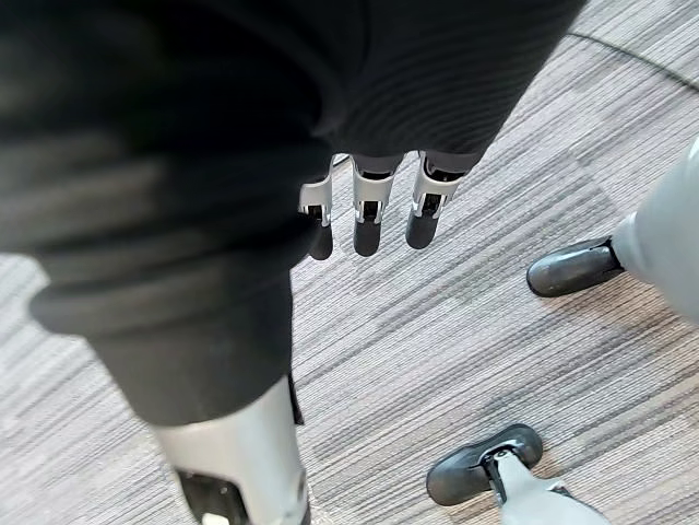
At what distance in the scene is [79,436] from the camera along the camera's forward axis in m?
0.719

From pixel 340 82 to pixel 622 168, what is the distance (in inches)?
25.18

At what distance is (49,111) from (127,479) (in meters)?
0.859

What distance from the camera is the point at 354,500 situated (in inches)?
22.45

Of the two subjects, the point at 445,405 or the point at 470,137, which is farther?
the point at 445,405

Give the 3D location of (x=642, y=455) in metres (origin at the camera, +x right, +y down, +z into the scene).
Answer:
(0.440, 0.259, 0.477)

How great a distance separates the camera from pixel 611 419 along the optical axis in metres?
0.490

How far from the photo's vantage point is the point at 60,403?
2.439 ft

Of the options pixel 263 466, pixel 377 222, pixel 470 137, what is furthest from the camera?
pixel 377 222

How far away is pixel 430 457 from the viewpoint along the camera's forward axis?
1.782ft

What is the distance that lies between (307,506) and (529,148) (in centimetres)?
62.6

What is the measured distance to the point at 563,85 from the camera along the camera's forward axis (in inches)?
21.54

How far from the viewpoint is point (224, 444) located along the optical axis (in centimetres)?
6.2

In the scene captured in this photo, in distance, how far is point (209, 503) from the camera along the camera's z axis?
0.216ft

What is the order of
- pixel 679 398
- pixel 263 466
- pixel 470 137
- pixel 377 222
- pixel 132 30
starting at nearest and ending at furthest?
pixel 132 30 → pixel 263 466 → pixel 470 137 → pixel 377 222 → pixel 679 398

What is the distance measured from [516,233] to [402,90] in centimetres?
54.5

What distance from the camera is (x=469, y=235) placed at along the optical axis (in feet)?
1.834

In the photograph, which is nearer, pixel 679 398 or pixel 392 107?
pixel 392 107

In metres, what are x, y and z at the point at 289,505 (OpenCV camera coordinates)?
(-0.011, 0.050, 0.074)

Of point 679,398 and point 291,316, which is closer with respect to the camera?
point 291,316

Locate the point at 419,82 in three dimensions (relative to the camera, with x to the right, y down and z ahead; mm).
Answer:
(17, -41, 70)

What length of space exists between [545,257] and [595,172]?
15.3 cm

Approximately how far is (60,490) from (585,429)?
104.8cm
